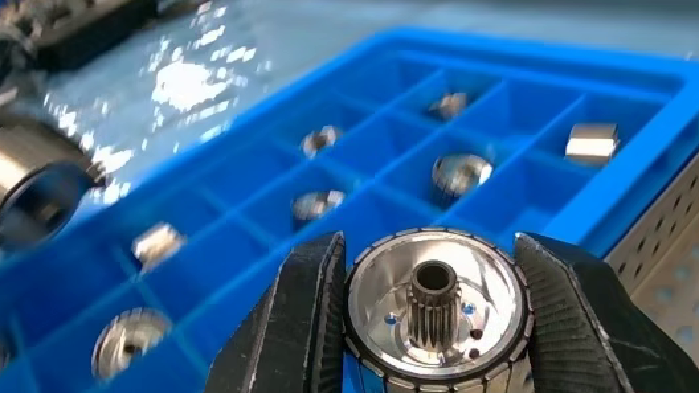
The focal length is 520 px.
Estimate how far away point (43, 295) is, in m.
0.257
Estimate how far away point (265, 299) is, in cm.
7.7
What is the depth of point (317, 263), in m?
0.084
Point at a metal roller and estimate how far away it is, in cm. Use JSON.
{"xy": [437, 311], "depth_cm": 8.0}
